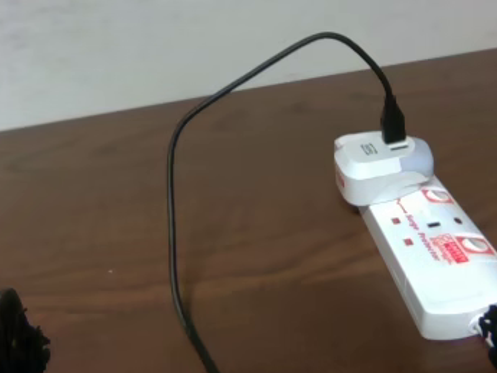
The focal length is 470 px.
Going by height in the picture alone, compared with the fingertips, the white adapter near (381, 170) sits higher.
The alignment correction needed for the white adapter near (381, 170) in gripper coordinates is 9.1 centimeters right and 7.5 centimeters down.
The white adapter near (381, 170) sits 25.4 centimeters from the gripper's fingertips.
